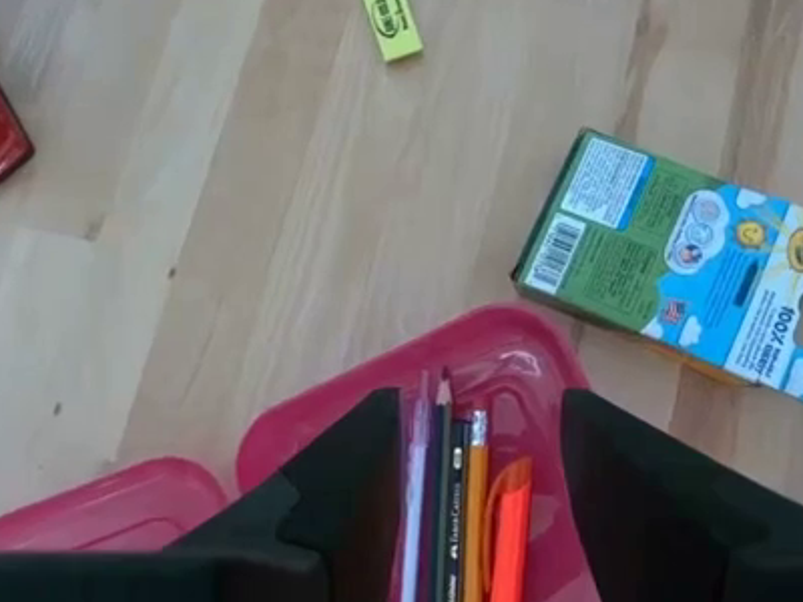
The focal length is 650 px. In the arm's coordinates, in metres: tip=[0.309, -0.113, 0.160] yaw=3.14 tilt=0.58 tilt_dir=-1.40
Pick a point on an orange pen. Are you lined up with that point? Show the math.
Orange pen: at (510, 488)
Spot straight below the gripper: (494, 440)
Error right in the picture: about 0.006 m
Error up in the picture: about -0.018 m
Picture right, in the arm's axes = (cos(yaw), sin(yaw)) = (cos(3.14), sin(3.14)) = (-1.000, 0.002)
Picture up, in the arm's axes = (-sin(yaw), cos(yaw)) = (-0.002, -1.000)
Move = error right * picture right + error up * picture up = 0.006 * (-1.000, 0.002) + (-0.018) * (-0.002, -1.000) = (-0.006, 0.018) m
New position = tip + move = (0.309, -0.113) + (-0.006, 0.018) = (0.303, -0.095) m
Length of the move = sqrt((-0.006)^2 + 0.018^2) = 0.019 m
Lined up (within 0.02 m)? 0.019 < 0.02, so yes
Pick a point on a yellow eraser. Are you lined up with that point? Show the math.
Yellow eraser: at (386, 1)
Spot straight below the gripper: (494, 440)
Error right in the picture: about -0.047 m
Error up in the picture: about 0.211 m
Picture right, in the arm's axes = (cos(yaw), sin(yaw)) = (cos(3.14), sin(3.14)) = (-1.000, 0.002)
Picture up, in the arm's axes = (-sin(yaw), cos(yaw)) = (-0.002, -1.000)
Move = error right * picture right + error up * picture up = -0.047 * (-1.000, 0.002) + 0.211 * (-0.002, -1.000) = (0.047, -0.211) m
New position = tip + move = (0.309, -0.113) + (0.047, -0.211) = (0.356, -0.324) m
Length of the move = sqrt(0.047^2 + (-0.211)^2) = 0.216 m
Lined up (within 0.02 m)? 0.216 >= 0.02, so no
